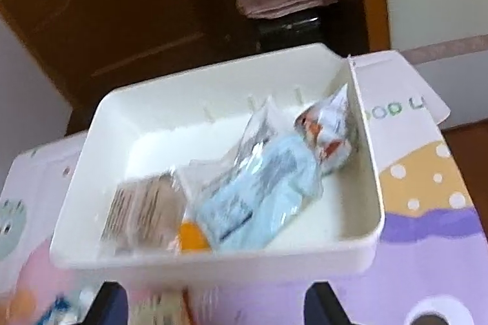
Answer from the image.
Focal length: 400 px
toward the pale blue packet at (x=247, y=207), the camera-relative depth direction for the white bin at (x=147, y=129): closer
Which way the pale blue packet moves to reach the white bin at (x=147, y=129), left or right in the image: left.
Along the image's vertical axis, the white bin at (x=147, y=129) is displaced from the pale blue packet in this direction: up.
